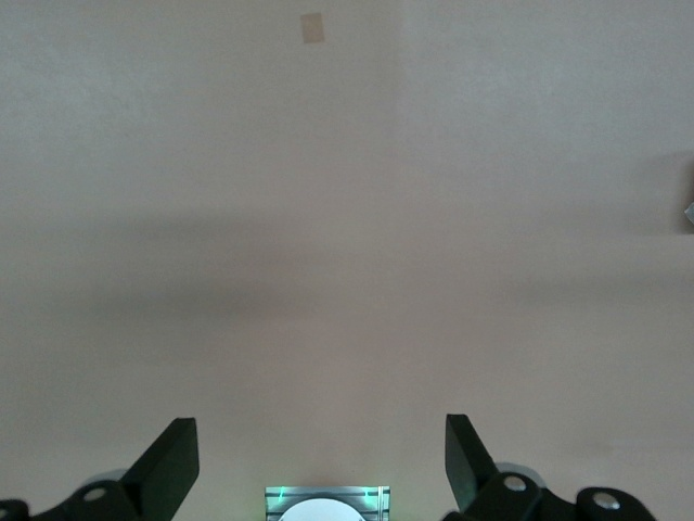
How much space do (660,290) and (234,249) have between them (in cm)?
57.0

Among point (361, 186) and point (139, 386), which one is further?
point (139, 386)

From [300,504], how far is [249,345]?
0.273 m

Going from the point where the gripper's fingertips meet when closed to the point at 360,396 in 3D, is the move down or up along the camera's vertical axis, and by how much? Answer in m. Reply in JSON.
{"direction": "down", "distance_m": 0.126}

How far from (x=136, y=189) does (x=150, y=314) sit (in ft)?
0.546

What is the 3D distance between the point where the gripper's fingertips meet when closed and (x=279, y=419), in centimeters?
48.5

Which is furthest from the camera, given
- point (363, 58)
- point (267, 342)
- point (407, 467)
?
point (407, 467)

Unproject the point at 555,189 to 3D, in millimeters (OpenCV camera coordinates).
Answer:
(256, -95, 522)

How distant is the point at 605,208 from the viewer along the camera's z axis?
52.9 cm

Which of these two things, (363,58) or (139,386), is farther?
(139,386)

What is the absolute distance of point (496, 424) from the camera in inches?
24.36

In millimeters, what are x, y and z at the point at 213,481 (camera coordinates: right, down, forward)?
(-211, 332, 642)

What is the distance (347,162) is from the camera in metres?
0.510

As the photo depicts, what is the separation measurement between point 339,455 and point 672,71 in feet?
2.165

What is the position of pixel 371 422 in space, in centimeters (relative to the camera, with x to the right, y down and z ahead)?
(3.1, 23.1, 61.5)

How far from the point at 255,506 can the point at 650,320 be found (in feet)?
2.114

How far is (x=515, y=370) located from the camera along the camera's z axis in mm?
593

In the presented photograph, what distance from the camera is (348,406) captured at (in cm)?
60.7

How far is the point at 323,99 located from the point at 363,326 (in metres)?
0.292

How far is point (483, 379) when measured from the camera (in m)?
0.597

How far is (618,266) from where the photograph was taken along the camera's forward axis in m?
0.551

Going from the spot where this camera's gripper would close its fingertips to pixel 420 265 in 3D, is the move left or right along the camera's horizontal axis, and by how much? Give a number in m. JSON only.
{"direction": "right", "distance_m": 0.101}

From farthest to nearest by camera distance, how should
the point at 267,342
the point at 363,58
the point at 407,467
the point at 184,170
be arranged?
the point at 407,467
the point at 267,342
the point at 184,170
the point at 363,58

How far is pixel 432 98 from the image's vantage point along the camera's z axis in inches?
19.31

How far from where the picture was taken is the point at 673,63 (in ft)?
1.584

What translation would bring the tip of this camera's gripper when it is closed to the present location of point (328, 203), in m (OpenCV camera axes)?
(-0.018, -0.139, 0.360)

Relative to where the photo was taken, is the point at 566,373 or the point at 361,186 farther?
the point at 566,373
